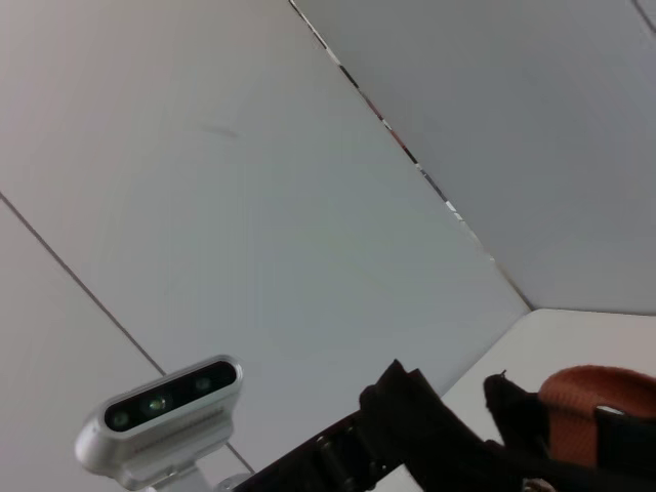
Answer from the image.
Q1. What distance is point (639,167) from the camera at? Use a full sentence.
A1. Looking through the camera, point (639,167) is about 50 centimeters away.

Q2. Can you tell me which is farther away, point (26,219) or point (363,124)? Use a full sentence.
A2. As for point (26,219) and point (363,124), the farther away is point (363,124).

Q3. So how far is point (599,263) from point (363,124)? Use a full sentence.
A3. The vector from point (599,263) to point (363,124) has a length of 32 centimeters.

